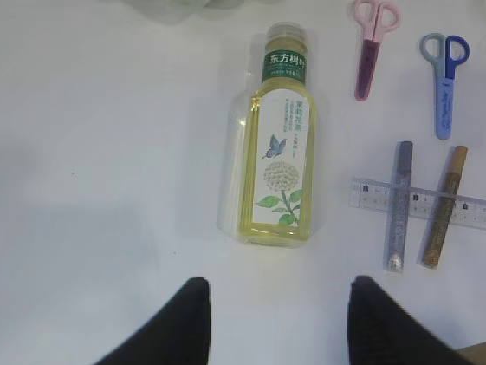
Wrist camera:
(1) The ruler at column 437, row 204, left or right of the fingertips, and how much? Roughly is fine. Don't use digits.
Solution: Right: one hundred fifty-five millimetres.
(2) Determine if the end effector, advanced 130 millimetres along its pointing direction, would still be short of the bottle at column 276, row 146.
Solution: Yes.
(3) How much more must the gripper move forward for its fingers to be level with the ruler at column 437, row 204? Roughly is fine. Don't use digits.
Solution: Two hundred eighty-three millimetres.
